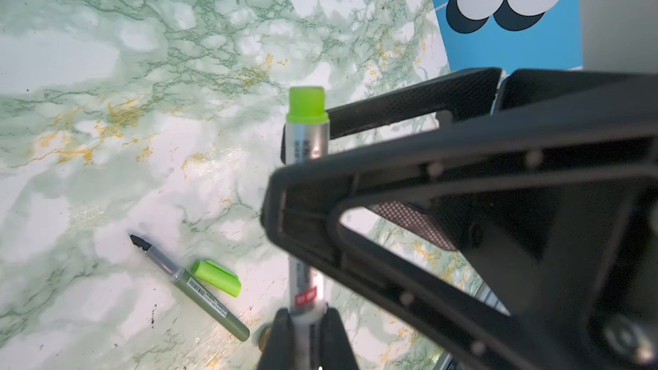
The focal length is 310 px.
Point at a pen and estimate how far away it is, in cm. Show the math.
Location: (182, 280)
Edge pixels: (130, 234), (248, 335)
Apparent size = √((248 - 130)² + (335 - 234)²) = 155 px
Real size ≈ 12.2 cm
Depth = focal length · real size / apparent size = 310 · 12.2 / 155 = 24.4 cm
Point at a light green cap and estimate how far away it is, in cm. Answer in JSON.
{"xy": [306, 97], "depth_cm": 7.3}
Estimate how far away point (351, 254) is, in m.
0.063
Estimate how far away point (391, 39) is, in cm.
44.3
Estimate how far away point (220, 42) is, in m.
0.276
